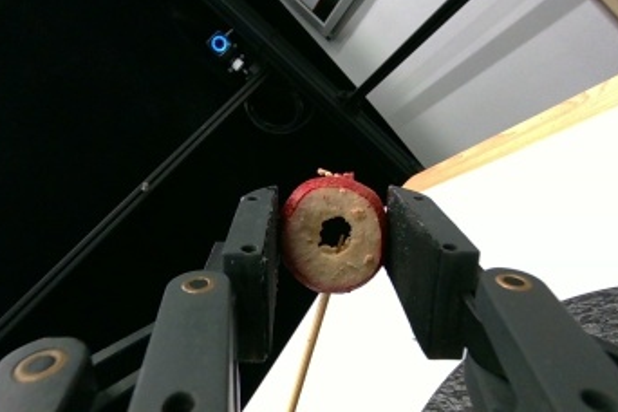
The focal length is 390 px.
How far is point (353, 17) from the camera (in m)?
1.59
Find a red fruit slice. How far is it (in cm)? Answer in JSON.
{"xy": [335, 205], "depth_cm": 9.2}
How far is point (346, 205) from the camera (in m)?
0.09
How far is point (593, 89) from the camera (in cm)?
37.9
